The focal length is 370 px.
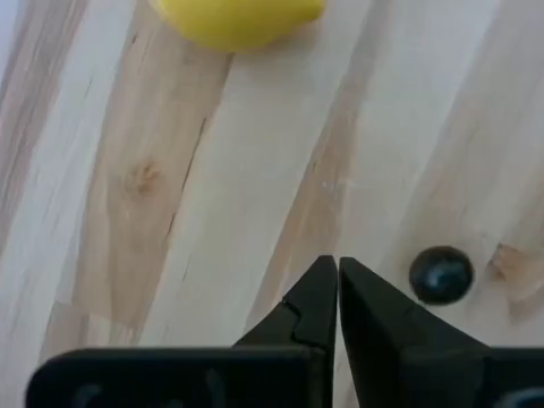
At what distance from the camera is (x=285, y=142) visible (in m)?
0.17

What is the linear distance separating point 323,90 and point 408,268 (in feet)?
0.31

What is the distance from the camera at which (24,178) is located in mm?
175

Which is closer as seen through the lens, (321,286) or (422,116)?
(321,286)

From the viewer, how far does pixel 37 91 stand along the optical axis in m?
0.17

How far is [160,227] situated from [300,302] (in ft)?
0.39

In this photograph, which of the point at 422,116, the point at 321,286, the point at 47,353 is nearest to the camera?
the point at 321,286

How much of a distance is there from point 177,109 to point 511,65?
0.492 feet

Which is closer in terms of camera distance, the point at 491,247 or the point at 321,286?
the point at 321,286

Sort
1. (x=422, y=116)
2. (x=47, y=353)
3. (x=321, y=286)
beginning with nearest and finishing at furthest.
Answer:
(x=321, y=286), (x=422, y=116), (x=47, y=353)

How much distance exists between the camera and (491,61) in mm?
155

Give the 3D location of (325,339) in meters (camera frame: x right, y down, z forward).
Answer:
(0.009, 0.023, 0.060)

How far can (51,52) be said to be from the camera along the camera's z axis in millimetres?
164

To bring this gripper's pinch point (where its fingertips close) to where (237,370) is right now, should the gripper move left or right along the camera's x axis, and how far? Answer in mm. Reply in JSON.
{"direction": "left", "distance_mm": 23}

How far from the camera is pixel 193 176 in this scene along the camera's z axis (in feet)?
0.56

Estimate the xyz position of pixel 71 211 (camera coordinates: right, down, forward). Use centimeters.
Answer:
(-9.2, 0.3, 17.7)

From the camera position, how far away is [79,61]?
0.539 ft

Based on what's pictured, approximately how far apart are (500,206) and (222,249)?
0.441 feet

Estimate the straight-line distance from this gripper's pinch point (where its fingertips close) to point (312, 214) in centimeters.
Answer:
6.5

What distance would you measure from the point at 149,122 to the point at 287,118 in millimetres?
61

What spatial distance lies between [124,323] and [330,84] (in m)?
0.15

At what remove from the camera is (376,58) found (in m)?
0.16

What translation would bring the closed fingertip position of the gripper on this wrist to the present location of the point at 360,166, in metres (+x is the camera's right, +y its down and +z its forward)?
(0.021, -0.038, 0.058)

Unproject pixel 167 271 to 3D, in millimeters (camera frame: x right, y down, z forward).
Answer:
(-50, 32, 180)

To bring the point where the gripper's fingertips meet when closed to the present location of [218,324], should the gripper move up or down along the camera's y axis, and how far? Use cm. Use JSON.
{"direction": "down", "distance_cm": 4.0}

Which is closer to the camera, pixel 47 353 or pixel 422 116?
pixel 422 116

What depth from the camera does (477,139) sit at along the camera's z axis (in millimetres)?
161
